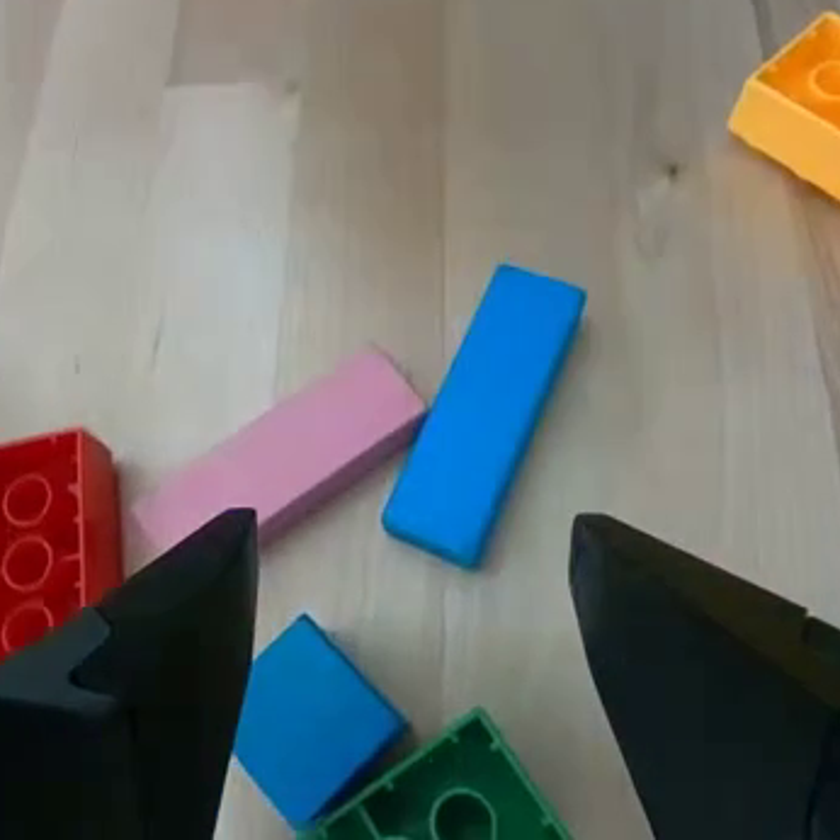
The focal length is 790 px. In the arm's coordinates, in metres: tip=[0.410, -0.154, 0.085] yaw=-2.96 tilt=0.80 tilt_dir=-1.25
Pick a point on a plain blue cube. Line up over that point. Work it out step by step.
Plain blue cube: at (324, 722)
Spot straight below the gripper: (418, 643)
Offset right in the picture ≈ -0.019 m
Offset up in the picture ≈ -0.019 m
Picture right, in the arm's axes = (cos(yaw), sin(yaw)) = (cos(-2.96), sin(-2.96)) = (-0.984, -0.181)
Picture up, in the arm's axes = (-sin(yaw), cos(yaw)) = (0.181, -0.984)
Move = offset right × picture right + offset up × picture up = -0.019 × (-0.984, -0.181) + (-0.019) × (0.181, -0.984) = (0.015, 0.022) m
Goal = tip + move = (0.410, -0.154) + (0.015, 0.022) = (0.425, -0.132) m
Length of the move = √(0.015² + 0.022²) = 0.027 m
Lined up already (within 0.02 m)? 0.027 ≥ 0.02, so no
